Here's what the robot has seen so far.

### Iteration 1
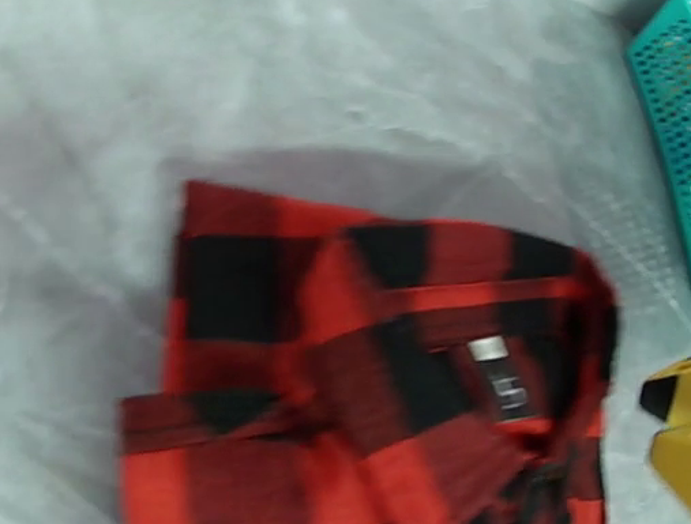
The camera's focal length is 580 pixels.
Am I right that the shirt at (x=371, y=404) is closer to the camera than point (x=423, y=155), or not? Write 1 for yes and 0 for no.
1
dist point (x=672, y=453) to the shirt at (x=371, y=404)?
~12.2 centimetres

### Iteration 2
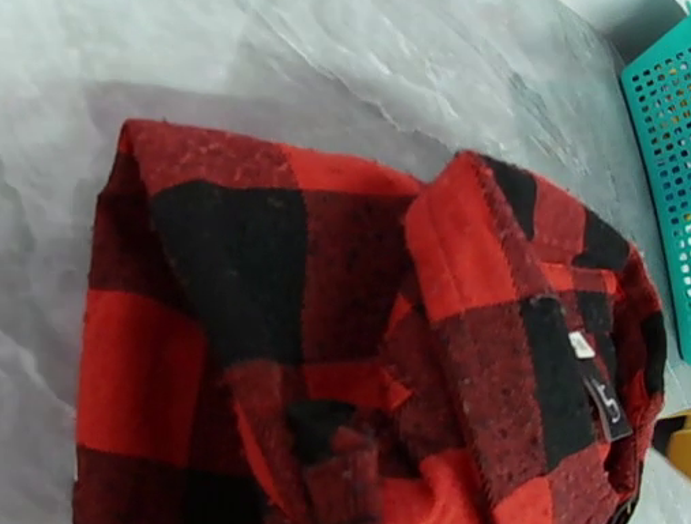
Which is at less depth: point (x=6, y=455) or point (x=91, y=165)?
Point (x=6, y=455), it seems.
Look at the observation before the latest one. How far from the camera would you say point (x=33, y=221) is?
19.8 centimetres or so.

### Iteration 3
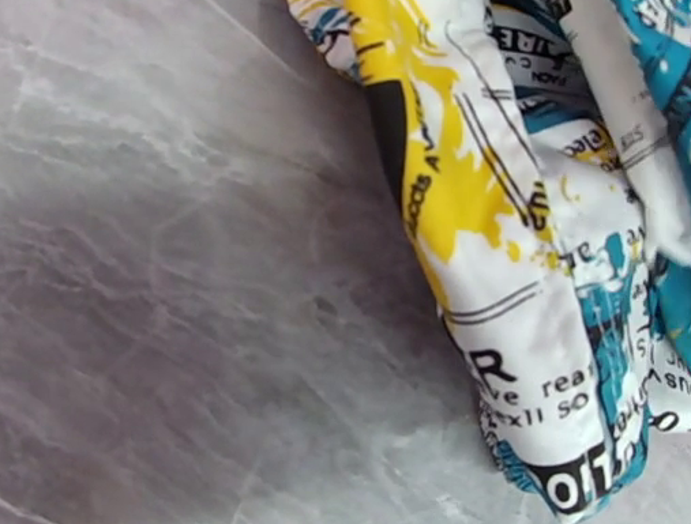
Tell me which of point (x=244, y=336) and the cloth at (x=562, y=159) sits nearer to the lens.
the cloth at (x=562, y=159)
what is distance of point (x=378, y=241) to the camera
I'd say 17.0 centimetres.

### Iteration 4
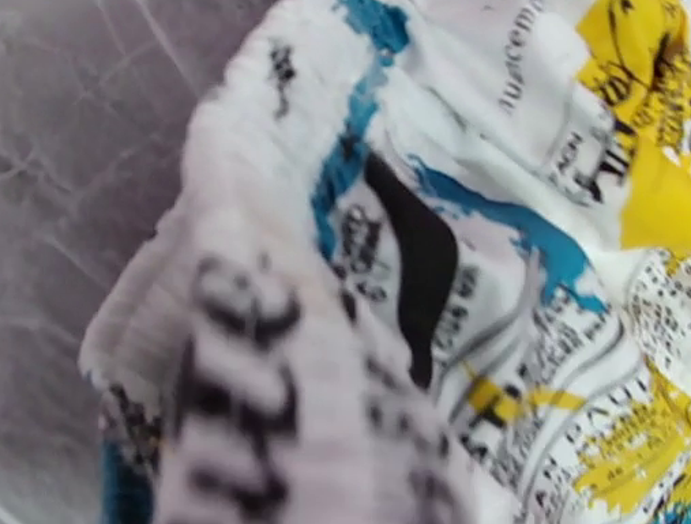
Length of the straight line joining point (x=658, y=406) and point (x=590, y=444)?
Around 2.6 centimetres, point to point.
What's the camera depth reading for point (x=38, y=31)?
Roughly 12.8 centimetres from the viewpoint.
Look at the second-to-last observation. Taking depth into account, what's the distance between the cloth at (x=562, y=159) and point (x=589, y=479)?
Just about 7.7 centimetres.
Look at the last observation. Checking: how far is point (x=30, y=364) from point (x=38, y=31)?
Estimated: 8.7 centimetres.
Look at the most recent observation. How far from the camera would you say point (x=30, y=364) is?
It's 12.1 centimetres away.
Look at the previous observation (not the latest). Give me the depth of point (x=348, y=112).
It's 17.4 centimetres away.
